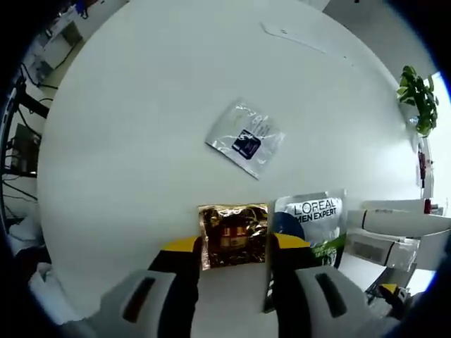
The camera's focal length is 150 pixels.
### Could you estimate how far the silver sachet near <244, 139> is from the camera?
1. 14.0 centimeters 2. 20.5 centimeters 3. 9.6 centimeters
1

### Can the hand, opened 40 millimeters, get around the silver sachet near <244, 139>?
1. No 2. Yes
1

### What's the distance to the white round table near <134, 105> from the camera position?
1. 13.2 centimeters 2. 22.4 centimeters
1

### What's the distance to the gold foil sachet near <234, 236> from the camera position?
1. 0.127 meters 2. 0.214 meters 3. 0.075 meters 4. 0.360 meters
1

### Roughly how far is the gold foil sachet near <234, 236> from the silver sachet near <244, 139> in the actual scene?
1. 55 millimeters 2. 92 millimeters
2

